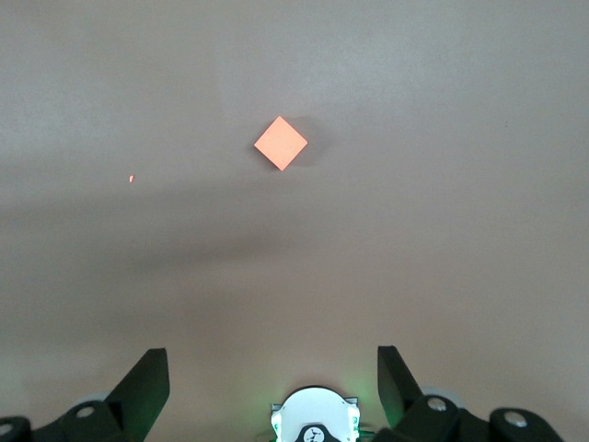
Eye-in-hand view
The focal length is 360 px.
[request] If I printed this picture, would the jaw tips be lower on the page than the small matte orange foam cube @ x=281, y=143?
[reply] Yes
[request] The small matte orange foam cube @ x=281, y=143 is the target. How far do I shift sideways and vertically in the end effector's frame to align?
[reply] 0.9 centimeters to the left / 13.6 centimeters up
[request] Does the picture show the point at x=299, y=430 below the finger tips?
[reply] Yes
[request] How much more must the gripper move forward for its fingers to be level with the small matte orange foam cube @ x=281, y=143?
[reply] Roughly 40.5 centimeters
